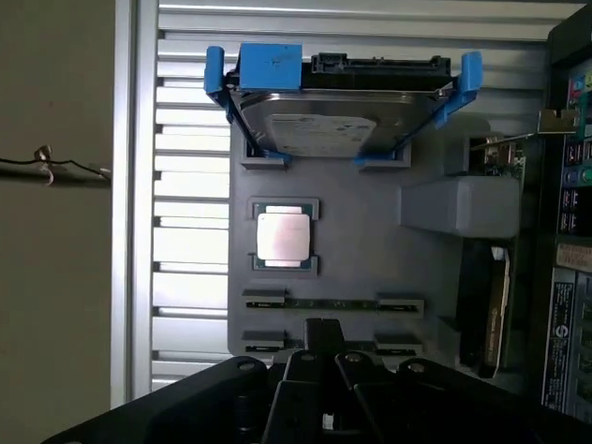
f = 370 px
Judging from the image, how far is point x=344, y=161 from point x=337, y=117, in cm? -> 12.1
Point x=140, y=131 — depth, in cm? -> 32.1
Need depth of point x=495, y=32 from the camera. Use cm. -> 31.3
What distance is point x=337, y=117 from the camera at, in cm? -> 19.0
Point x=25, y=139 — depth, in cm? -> 118.1
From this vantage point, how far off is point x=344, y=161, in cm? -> 30.9
